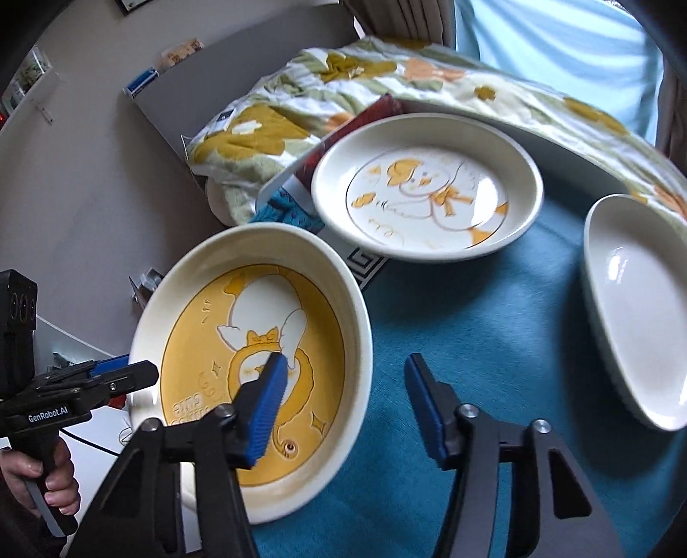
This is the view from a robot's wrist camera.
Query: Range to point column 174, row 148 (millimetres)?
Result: Roughly 657 mm from the viewpoint.
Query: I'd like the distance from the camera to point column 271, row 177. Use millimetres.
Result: The depth is 501 mm.
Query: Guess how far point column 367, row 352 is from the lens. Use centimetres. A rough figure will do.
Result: The camera is 11 cm from point column 367, row 352.
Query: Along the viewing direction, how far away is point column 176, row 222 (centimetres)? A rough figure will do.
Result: About 86 cm from the camera.
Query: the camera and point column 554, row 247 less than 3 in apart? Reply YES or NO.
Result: NO
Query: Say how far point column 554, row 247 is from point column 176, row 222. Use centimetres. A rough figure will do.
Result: 112 cm or so.
